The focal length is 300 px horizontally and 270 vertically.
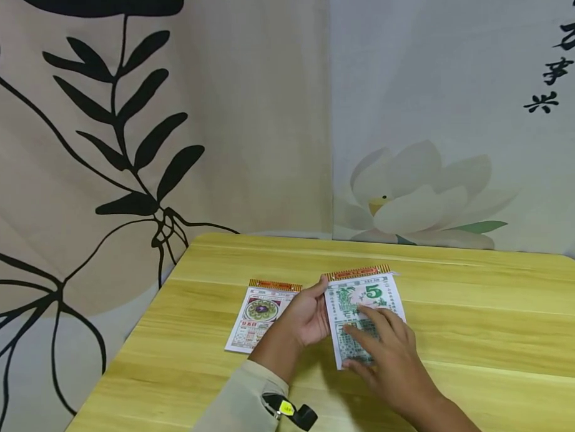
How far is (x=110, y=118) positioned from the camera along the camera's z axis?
55.7 centimetres

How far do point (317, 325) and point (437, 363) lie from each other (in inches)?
9.46

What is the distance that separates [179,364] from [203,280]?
216 mm

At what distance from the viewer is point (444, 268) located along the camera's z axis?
72.5cm

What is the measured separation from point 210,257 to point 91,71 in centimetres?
49.4

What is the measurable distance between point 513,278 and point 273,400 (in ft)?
2.010

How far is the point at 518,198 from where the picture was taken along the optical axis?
2.097ft

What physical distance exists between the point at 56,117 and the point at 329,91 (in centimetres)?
42.8

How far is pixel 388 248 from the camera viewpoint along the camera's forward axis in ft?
2.610

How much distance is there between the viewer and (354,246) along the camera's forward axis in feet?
2.658

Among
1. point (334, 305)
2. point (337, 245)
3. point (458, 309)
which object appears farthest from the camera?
point (337, 245)

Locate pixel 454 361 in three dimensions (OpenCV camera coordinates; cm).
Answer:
(30.0, 28.9, 52.4)

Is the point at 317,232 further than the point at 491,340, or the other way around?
the point at 317,232

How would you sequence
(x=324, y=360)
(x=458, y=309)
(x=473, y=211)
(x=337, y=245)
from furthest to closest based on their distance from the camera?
(x=337, y=245), (x=473, y=211), (x=458, y=309), (x=324, y=360)

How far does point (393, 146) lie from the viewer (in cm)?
61.5

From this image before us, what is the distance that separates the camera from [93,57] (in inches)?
19.95

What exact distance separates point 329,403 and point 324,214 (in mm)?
447

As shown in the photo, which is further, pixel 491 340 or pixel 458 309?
pixel 458 309

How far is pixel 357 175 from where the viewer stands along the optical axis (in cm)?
67.6

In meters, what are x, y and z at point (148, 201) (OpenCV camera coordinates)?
(-0.305, -0.036, 0.668)

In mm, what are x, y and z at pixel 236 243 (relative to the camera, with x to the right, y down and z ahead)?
(-142, 86, 834)

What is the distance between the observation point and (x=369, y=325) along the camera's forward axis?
18.64 inches

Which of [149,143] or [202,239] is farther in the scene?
[202,239]
